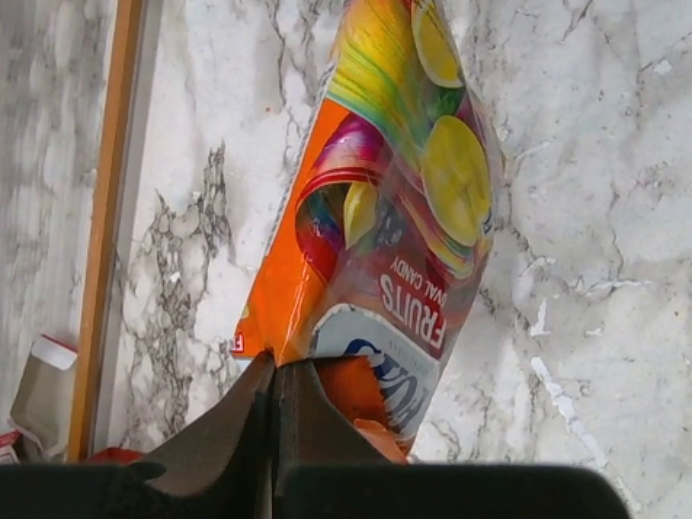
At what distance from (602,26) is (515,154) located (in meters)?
0.068

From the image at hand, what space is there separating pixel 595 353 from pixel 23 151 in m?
0.397

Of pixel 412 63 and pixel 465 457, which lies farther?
pixel 465 457

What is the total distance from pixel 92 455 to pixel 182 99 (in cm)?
25.6

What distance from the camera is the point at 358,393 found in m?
0.142

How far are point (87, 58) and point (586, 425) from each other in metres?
0.378

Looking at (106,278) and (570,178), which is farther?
(106,278)

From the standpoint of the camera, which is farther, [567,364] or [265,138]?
[265,138]

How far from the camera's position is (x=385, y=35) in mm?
150

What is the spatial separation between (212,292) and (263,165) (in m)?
0.087

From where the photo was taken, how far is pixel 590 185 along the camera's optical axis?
286mm

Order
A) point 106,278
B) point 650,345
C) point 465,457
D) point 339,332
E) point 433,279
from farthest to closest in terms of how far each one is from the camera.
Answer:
point 106,278
point 465,457
point 650,345
point 433,279
point 339,332

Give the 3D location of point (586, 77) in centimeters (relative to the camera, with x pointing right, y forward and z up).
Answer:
(11.4, 28.4, 8.6)

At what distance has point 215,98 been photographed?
0.349m

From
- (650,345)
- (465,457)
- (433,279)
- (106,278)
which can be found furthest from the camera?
(106,278)

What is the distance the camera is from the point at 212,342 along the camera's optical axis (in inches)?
14.23

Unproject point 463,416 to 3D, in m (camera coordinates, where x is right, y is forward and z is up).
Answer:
(0.064, 0.312, -0.086)

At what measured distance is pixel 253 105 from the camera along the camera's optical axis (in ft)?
1.119

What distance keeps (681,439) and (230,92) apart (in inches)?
12.02

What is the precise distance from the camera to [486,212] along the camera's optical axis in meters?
0.191

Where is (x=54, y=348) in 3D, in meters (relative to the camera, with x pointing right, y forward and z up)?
(-0.204, 0.382, -0.062)

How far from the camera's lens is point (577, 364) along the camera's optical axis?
29.2cm

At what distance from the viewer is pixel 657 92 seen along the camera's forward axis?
0.274m
